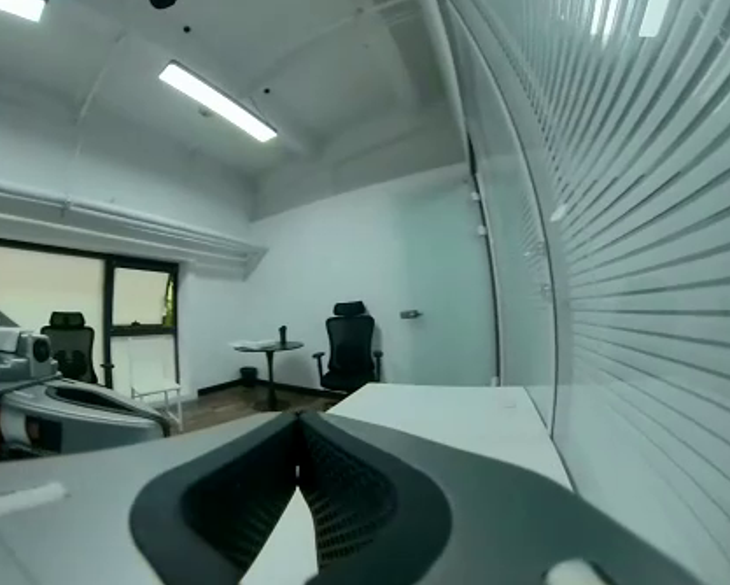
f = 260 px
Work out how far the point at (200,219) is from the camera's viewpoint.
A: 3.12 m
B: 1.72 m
A
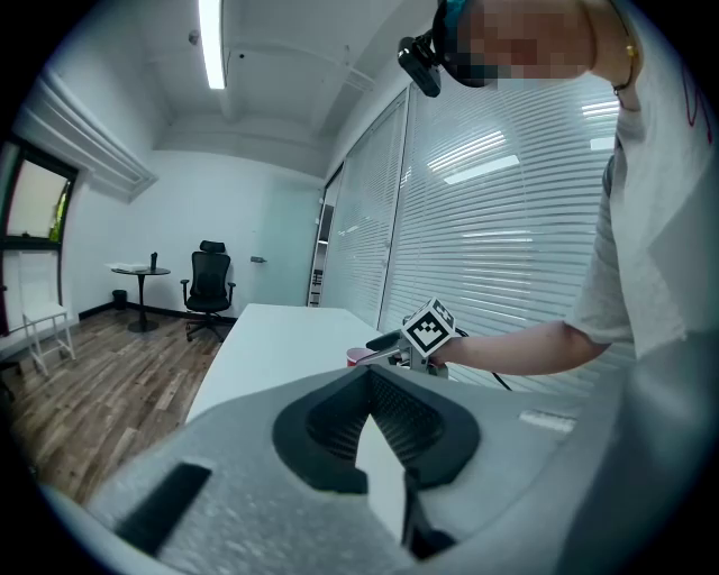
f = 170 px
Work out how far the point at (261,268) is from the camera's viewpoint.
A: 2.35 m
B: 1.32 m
A
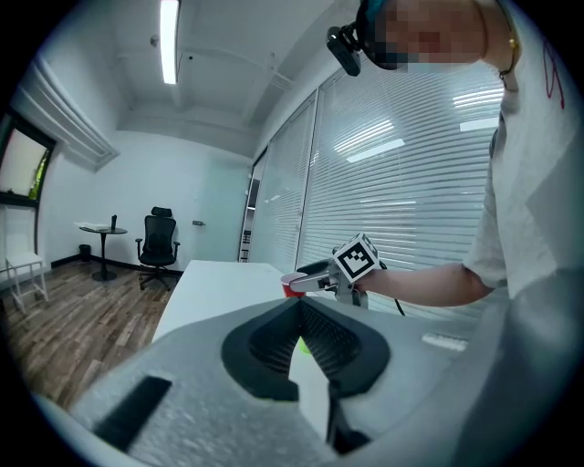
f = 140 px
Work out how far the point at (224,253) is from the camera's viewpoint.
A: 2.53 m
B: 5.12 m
A
